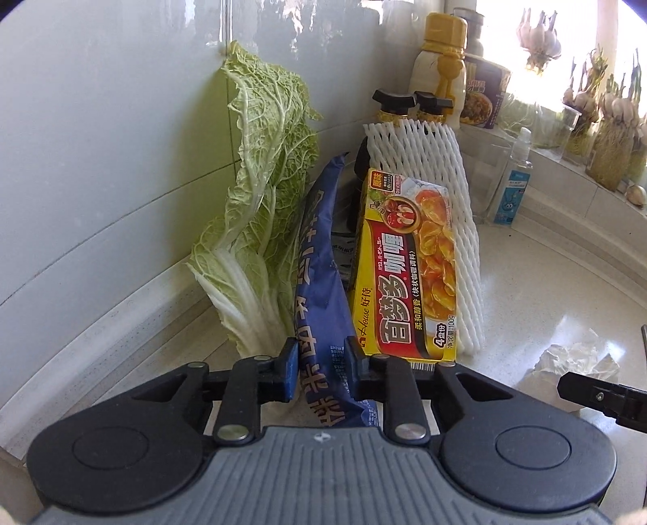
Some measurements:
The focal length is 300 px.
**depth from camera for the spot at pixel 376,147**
0.228 m

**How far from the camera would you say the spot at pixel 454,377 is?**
0.082 m

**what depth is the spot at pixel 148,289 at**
0.159 m

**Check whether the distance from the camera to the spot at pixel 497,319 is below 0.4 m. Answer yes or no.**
Yes

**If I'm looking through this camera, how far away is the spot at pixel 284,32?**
0.150 m

